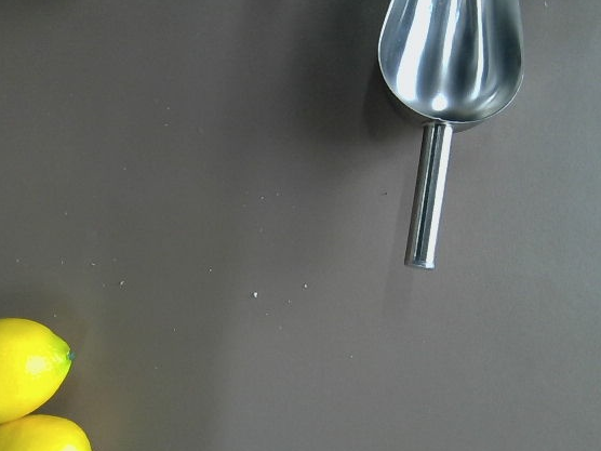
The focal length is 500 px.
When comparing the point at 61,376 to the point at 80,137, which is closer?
the point at 61,376

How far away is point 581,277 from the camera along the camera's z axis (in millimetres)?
373

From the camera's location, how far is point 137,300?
36.4cm

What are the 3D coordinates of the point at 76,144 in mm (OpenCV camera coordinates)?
(-164, -59, 364)

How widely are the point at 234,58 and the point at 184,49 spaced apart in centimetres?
3.7

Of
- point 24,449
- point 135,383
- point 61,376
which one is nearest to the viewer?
point 24,449

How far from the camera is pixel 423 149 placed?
329mm

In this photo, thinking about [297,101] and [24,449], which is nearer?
[24,449]

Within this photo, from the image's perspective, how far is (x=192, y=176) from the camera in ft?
1.201

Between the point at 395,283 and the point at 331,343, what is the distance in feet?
0.210

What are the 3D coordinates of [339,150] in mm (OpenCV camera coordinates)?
(29, -55, 370)

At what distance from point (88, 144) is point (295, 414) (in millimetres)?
250

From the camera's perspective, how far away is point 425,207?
12.53 inches

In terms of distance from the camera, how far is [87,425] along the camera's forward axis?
36.1 centimetres

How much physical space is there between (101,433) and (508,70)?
0.383 metres

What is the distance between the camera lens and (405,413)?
368 millimetres

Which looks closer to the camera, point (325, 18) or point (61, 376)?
point (61, 376)

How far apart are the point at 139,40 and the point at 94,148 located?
86 millimetres

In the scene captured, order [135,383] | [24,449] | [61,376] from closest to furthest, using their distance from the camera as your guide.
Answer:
[24,449] → [61,376] → [135,383]

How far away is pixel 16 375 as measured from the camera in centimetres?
31.0

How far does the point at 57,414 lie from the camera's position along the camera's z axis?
36.1 cm

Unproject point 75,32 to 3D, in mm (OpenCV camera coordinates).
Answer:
(-166, -141, 365)

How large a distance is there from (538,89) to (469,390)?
229mm
